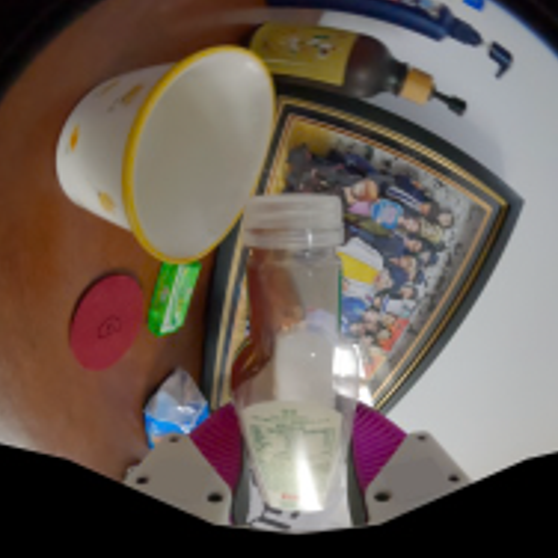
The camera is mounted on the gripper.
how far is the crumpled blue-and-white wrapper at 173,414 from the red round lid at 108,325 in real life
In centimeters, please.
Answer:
15.8 centimetres.
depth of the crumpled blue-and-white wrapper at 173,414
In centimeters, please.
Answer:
26.9 centimetres.
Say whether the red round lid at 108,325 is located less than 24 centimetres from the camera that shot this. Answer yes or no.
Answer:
Yes.
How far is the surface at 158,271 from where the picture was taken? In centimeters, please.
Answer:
23.0 centimetres.
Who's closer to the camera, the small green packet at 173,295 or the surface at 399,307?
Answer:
The small green packet at 173,295.
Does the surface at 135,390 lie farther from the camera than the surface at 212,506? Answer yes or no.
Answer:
Yes.
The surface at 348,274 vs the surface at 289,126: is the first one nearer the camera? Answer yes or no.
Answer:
No.
